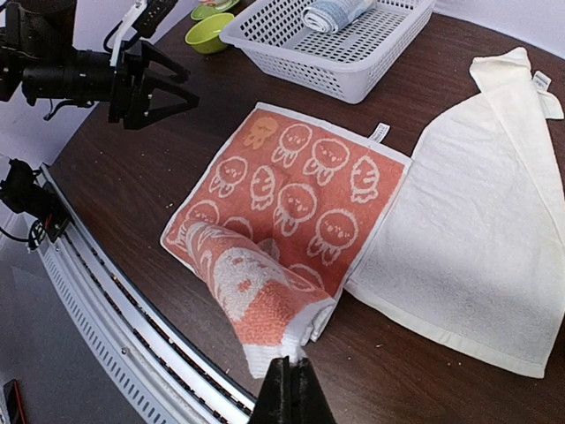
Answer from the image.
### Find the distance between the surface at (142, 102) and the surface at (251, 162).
17.5 centimeters.

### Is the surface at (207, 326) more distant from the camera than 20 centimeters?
Yes.

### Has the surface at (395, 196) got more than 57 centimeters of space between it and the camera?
No.

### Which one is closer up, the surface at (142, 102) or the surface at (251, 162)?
The surface at (142, 102).

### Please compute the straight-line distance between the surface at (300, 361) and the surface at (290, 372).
0.6 centimeters.

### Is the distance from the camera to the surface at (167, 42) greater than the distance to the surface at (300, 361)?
Yes.

